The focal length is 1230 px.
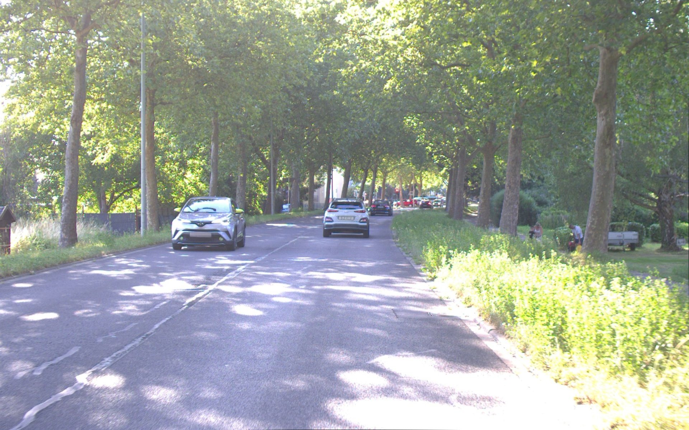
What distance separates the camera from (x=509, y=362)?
38.8ft

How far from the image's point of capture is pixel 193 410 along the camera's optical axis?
28.7ft

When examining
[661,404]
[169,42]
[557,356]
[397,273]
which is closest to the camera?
[661,404]

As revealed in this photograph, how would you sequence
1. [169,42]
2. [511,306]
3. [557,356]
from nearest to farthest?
[557,356] < [511,306] < [169,42]

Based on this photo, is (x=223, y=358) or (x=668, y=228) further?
(x=668, y=228)

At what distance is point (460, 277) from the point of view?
21.7 meters

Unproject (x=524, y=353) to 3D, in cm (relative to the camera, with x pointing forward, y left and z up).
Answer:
(1214, -180, -141)

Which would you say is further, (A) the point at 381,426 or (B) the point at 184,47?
(B) the point at 184,47

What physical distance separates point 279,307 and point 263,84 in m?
35.9

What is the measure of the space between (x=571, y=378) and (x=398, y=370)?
1709 mm

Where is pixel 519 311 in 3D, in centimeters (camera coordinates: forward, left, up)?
(1402, -202, -114)

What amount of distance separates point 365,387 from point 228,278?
12.5 meters

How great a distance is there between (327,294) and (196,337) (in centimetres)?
617

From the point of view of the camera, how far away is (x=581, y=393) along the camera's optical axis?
9.60m

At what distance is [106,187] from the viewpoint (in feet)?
256

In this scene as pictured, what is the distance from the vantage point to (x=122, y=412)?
28.1ft

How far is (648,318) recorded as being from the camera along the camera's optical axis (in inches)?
441

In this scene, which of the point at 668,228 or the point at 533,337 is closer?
the point at 533,337

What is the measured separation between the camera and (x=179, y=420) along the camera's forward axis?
27.3 ft

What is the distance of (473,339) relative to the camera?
13527 mm

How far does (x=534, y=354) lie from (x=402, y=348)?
4.79ft

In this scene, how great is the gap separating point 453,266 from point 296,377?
40.7ft

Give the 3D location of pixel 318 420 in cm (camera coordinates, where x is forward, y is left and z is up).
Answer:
(848, 16, -144)
